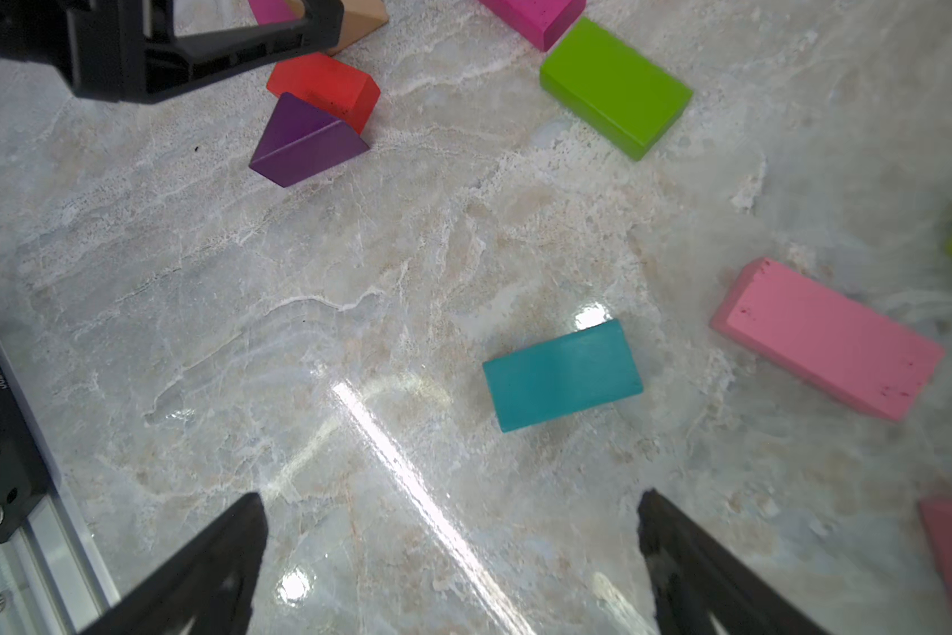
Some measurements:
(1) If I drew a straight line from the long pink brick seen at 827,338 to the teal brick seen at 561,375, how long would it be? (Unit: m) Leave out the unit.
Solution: 0.097
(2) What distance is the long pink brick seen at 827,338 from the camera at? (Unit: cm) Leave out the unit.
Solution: 14.1
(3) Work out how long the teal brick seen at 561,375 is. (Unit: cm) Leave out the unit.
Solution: 6.1
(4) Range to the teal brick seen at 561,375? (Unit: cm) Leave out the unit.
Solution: 16.2
